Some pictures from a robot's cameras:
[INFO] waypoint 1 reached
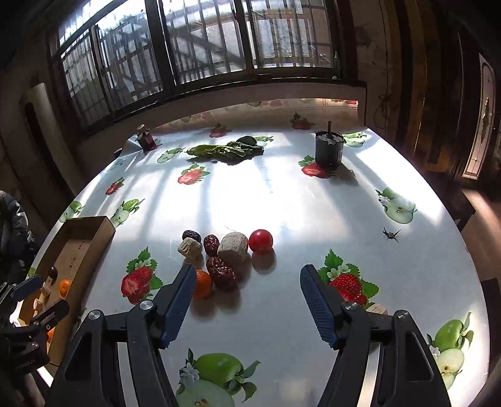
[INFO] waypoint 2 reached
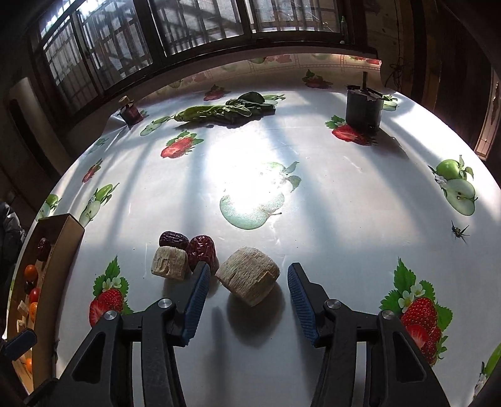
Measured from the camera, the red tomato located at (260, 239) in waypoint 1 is 22 centimeters away.
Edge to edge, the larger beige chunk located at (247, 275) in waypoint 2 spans 3 centimeters.
